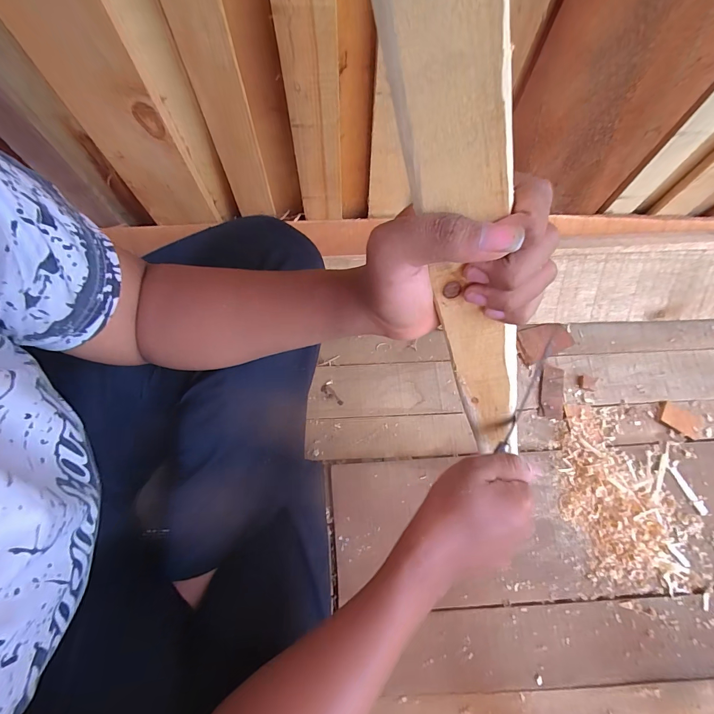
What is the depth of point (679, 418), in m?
0.563
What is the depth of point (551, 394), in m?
0.573
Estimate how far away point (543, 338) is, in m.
0.593
